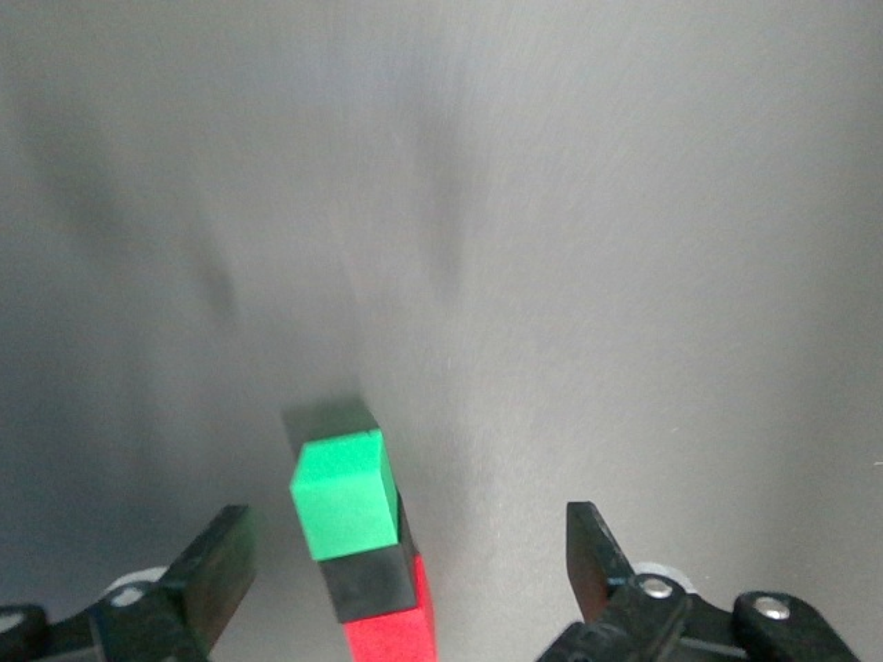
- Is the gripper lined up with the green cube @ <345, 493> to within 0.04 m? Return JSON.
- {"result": true}
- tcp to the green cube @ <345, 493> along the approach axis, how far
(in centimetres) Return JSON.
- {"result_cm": 4.1}
